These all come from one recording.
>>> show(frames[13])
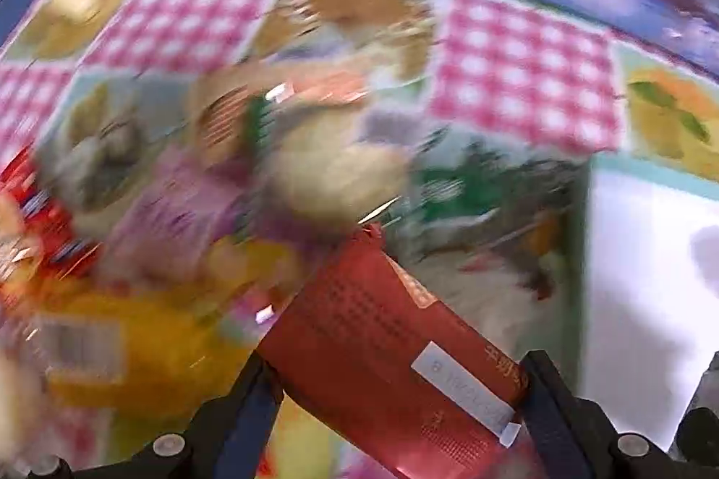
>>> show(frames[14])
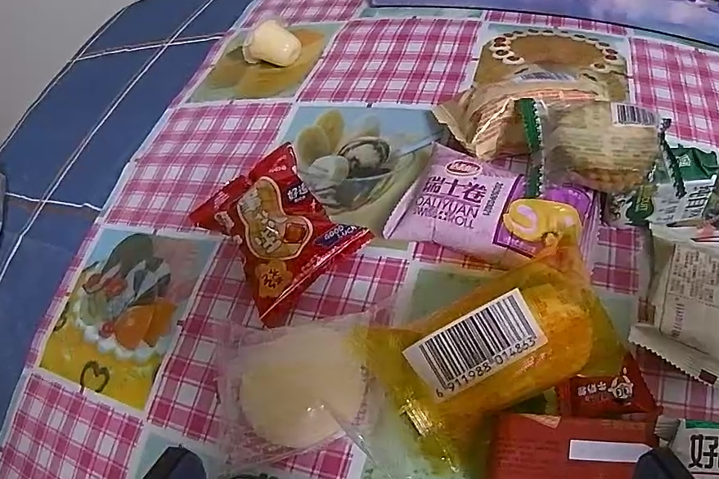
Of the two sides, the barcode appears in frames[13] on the left.
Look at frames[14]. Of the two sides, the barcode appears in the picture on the right.
